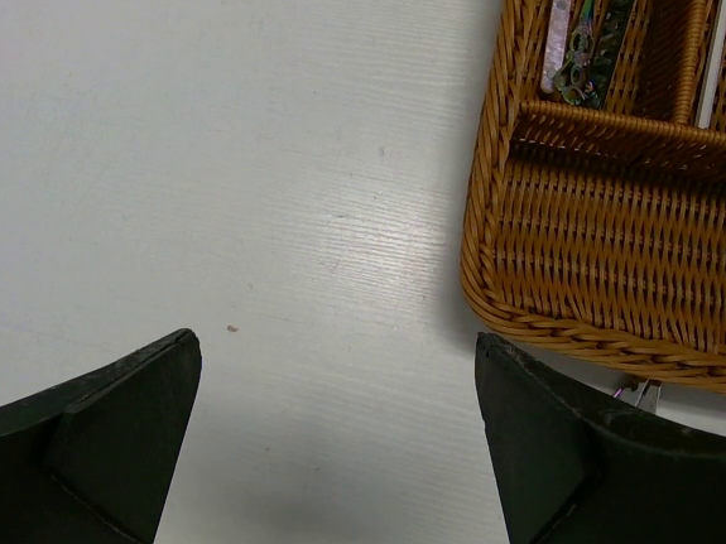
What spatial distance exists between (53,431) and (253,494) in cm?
25.4

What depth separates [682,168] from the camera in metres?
0.301

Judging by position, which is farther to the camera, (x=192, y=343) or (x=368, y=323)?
(x=368, y=323)

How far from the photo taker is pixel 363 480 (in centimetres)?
30.2

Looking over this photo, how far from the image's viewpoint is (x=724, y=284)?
305 millimetres

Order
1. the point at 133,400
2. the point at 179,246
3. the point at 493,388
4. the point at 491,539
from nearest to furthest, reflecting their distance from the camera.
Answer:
1. the point at 133,400
2. the point at 493,388
3. the point at 491,539
4. the point at 179,246

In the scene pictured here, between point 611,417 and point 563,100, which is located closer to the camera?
point 611,417

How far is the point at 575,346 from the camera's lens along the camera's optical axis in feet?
0.826

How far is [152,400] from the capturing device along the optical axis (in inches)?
4.47

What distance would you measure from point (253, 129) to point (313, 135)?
0.042 m

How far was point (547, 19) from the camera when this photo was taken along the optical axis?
0.330 metres

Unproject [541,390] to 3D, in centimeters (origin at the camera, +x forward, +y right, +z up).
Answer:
(9.6, 3.5, -2.3)

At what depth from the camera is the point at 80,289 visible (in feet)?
1.068

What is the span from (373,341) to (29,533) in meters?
0.250

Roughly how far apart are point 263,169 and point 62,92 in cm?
15.7

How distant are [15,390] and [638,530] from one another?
1.214 ft

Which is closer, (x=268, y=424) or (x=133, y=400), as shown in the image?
(x=133, y=400)

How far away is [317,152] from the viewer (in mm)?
334

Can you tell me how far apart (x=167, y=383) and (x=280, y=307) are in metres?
0.197

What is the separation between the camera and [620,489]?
0.067m

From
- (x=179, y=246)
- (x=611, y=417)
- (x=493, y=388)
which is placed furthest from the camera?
(x=179, y=246)

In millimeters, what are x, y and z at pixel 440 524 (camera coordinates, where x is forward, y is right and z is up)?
(297, 47, -154)

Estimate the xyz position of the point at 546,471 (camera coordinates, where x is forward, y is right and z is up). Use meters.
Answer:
(0.093, 0.035, -0.038)
